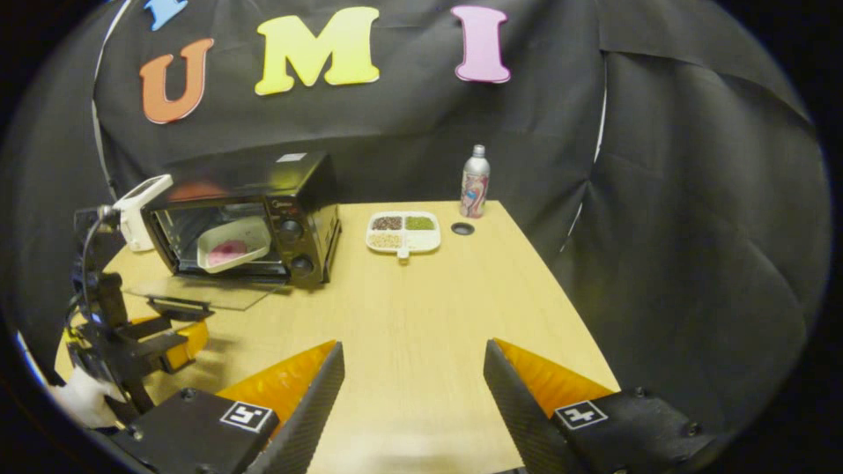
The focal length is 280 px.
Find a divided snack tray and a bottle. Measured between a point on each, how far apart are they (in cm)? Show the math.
Divided snack tray: pixel (393, 238), depth ≈ 58.3 cm
Bottle: pixel (475, 172), depth ≈ 62.1 cm
Gap across the image ≈ 25.3 cm
Depth gap = 62.1 - 58.3 = 3.8 cm
Distance = √(gap across the image² + depth gap²) = √(25.3² + 3.8²) = 25.6 cm
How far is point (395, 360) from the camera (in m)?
0.341
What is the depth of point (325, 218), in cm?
49.8
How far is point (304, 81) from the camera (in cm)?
62.1
